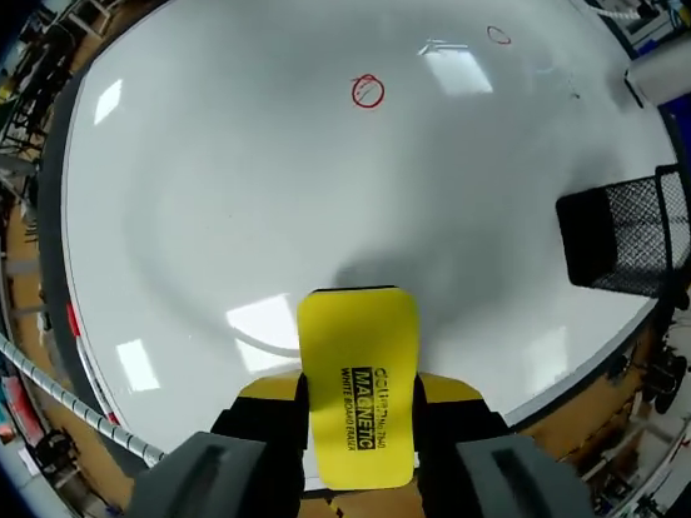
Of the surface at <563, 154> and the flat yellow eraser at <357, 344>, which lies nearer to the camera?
the flat yellow eraser at <357, 344>

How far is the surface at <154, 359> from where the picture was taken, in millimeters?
161 millimeters

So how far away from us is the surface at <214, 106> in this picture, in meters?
0.157 meters

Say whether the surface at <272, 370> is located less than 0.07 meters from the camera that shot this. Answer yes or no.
no

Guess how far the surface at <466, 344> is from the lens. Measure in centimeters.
15.3 centimeters

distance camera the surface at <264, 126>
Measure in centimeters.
15.6 centimeters

